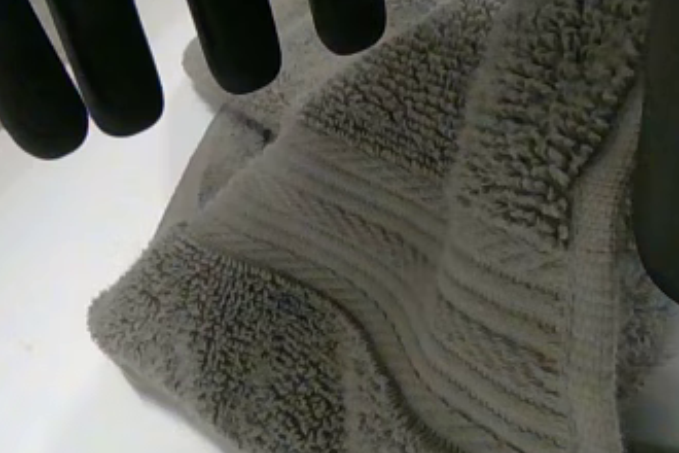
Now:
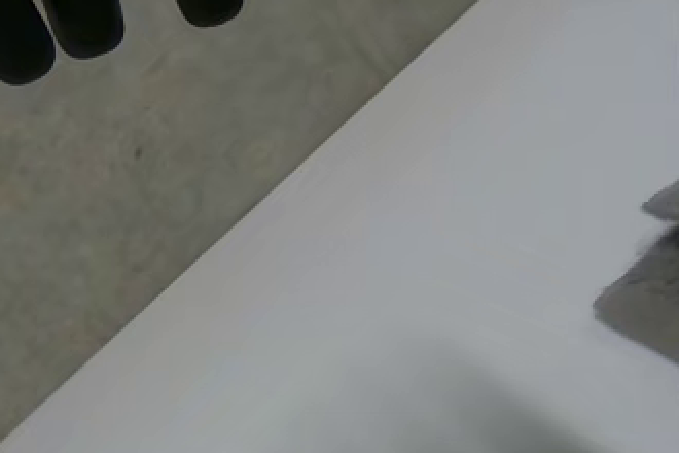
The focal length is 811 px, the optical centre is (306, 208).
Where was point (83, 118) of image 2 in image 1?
out of view
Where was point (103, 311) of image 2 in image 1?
out of view
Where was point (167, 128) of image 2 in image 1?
out of view
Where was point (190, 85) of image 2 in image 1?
out of view
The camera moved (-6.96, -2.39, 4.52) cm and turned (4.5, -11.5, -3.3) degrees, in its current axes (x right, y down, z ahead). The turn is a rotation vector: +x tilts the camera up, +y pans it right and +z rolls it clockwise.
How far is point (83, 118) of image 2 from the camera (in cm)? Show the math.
Same point in image 1: out of view, so can't triangulate
Estimated depth: about 64.2 cm
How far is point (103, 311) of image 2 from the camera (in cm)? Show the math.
Same point in image 1: out of view, so can't triangulate
Estimated depth: about 67.4 cm
